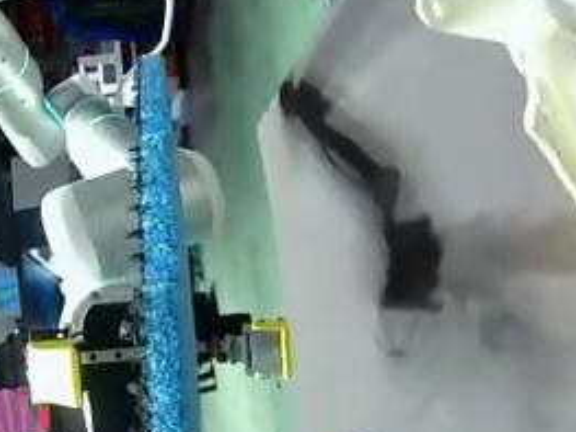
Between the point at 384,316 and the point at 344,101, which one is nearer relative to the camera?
the point at 384,316

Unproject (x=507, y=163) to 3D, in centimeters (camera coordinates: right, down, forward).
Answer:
(18.6, -5.3, 36.5)

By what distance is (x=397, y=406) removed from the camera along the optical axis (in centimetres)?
55.0

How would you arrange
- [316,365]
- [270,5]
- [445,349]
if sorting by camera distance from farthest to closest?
[270,5] → [316,365] → [445,349]

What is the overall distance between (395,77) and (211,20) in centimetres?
425.6

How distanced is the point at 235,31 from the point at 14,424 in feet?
18.304

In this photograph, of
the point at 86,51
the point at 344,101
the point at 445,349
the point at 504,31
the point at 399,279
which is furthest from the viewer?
the point at 86,51

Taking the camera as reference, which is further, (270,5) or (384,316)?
(270,5)

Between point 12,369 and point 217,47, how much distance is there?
5.068 meters

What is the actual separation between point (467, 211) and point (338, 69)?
1.008ft

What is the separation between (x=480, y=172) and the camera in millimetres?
399

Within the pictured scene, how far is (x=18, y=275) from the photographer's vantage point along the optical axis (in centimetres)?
585.1

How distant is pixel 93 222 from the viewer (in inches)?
14.76

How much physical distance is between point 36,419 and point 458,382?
642.1 cm

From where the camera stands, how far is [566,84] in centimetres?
20.0

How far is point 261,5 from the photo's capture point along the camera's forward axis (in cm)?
302.0

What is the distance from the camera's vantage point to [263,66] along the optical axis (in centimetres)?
311.1

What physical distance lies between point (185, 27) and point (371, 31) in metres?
5.127

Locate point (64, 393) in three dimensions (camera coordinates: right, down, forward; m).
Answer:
(-0.084, 0.065, 0.151)

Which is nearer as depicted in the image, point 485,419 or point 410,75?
point 485,419

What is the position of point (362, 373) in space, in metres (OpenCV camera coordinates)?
(0.114, 0.226, 0.648)

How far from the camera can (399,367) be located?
1.798 feet

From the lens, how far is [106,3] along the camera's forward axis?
4380 millimetres
